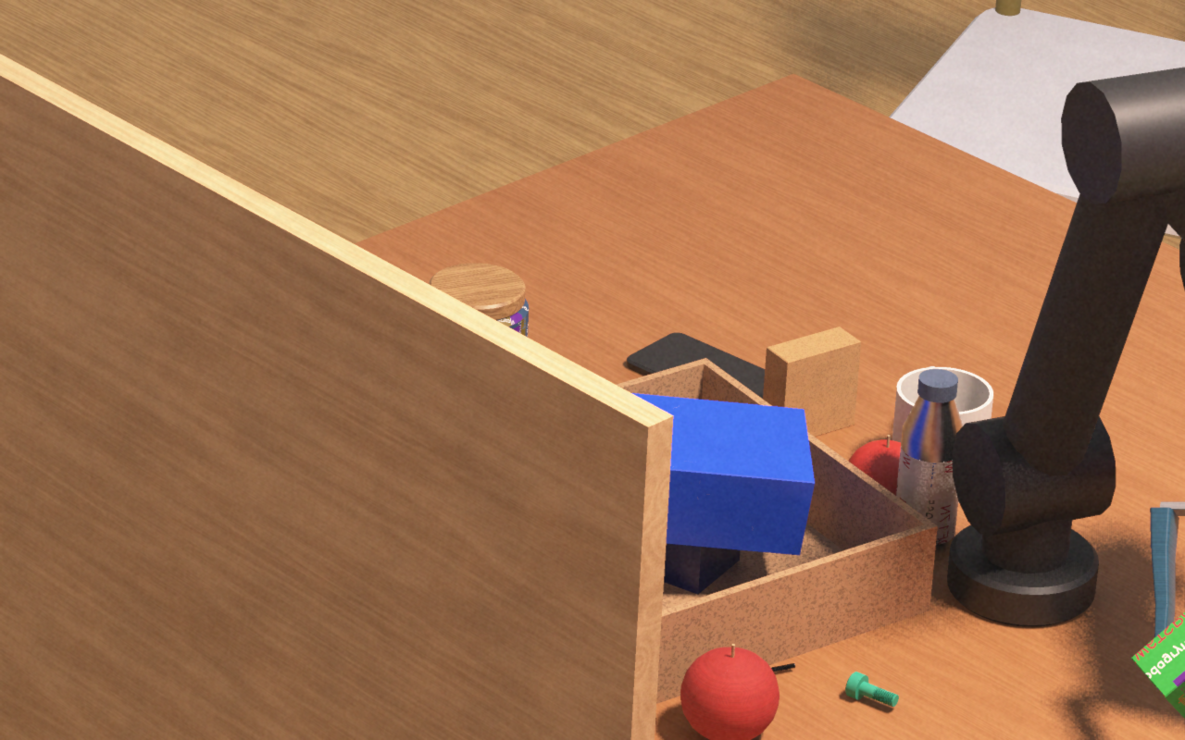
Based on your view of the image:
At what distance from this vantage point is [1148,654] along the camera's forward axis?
9.453 ft

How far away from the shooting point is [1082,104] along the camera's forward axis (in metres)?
2.934

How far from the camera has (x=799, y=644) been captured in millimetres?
3146

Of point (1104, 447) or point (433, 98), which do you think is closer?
point (1104, 447)

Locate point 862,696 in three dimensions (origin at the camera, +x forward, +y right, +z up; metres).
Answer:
(3.104, 0.197, -0.239)

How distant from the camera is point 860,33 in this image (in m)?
5.762

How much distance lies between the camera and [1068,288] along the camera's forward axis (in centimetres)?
302.8

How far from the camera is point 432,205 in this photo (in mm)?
5255

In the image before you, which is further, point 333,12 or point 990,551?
point 333,12

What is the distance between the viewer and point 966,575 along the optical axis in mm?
3202

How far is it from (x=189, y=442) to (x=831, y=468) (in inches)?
27.23

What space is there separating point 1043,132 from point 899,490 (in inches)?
49.28

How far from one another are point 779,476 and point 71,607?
558 millimetres

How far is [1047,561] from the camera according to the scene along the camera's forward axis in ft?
10.489

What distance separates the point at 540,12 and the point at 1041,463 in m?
2.725

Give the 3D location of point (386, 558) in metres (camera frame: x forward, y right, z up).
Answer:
(2.617, -0.127, -0.116)

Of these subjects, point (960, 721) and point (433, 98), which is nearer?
point (960, 721)

